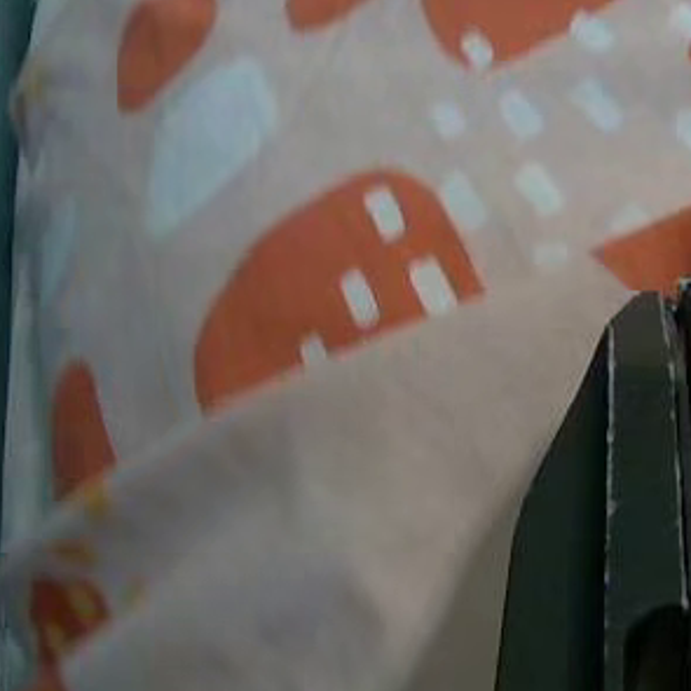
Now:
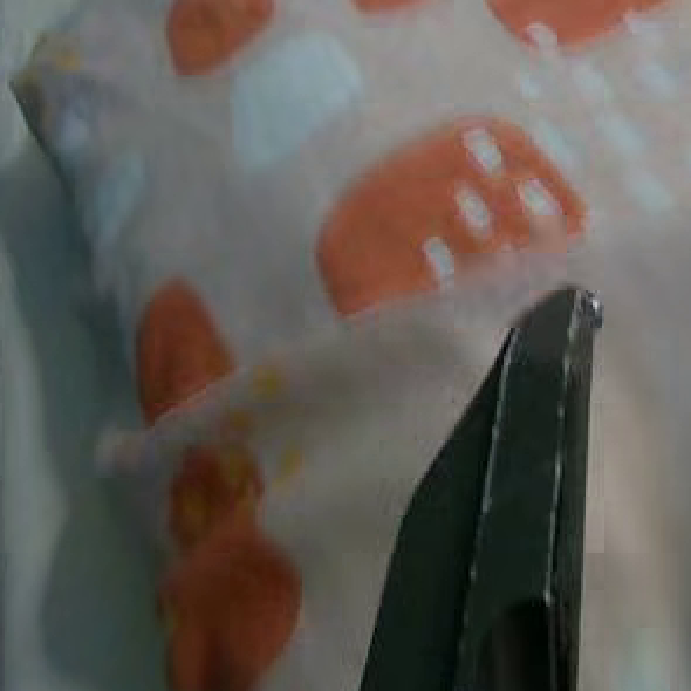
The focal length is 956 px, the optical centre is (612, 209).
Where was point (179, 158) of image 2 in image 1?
[102, 212]
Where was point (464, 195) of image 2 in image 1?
[351, 276]
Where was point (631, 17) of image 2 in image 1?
[580, 20]
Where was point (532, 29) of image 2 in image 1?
[468, 42]
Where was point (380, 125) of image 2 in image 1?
[284, 177]
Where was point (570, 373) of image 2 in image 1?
on the gripper
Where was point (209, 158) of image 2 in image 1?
[123, 215]
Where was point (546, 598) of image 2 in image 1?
on the gripper
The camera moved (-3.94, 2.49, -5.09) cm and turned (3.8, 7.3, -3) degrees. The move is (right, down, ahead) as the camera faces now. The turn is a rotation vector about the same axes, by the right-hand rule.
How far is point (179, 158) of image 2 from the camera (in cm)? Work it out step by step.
Match in image 1: (102, 212)
Lens distortion: small
Without the rotation = (102, 212) rotated by (-3.8, -7.3, 3) degrees = (-69, 246)
Parallax in x = -69 - 179 = -248 px
Pixels from centre = -69 - 612 = -681 px
Depth = (focal length * move right - pixels from centre * move ahead) / parallax = (956 * (-3.94) - (-681) * (-5.09)) / (-248) = (-3766.64 - 3466.29) / (-248) = -7232.93 / (-248) = 29.2 cm
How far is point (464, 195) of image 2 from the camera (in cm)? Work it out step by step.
Match in image 1: (351, 276)
Lens distortion: small
Without the rotation = (351, 276) rotated by (-3.8, -7.3, 3) degrees = (207, 327)
Parallax in x = 207 - 464 = -257 px
Pixels from centre = 207 - 612 = -405 px
Depth = (focal length * move right - pixels from centre * move ahead) / parallax = (956 * (-3.94) - (-405) * (-5.09)) / (-257) = (-3766.64 - 2061.45) / (-257) = -5828.09 / (-257) = 22.7 cm
